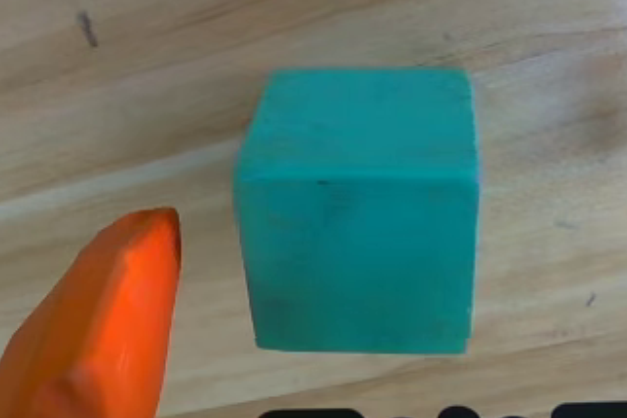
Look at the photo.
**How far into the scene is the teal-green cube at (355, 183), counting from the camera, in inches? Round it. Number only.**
5

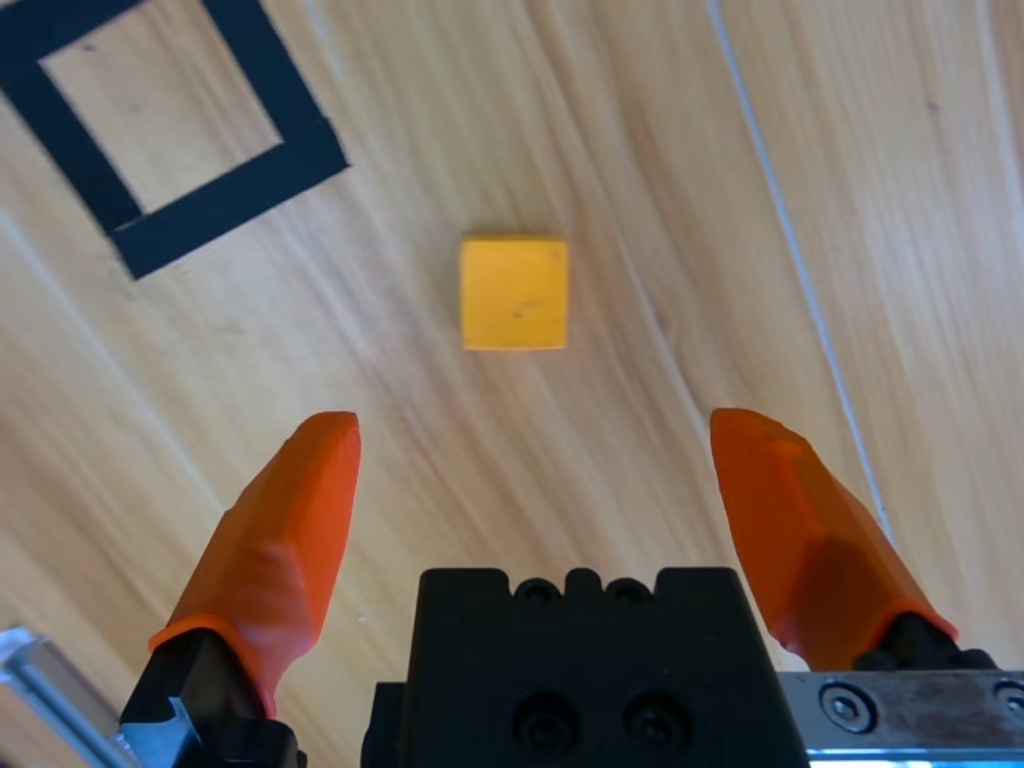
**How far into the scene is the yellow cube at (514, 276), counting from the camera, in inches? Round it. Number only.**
9

